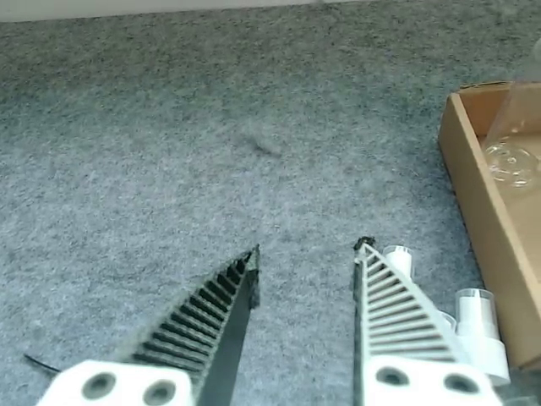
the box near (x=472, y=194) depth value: 8.3in
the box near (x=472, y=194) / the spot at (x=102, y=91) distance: 12.0in
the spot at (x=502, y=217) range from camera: 7.2in
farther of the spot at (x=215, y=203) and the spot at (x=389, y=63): the spot at (x=389, y=63)
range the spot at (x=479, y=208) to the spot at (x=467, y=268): 1.4in
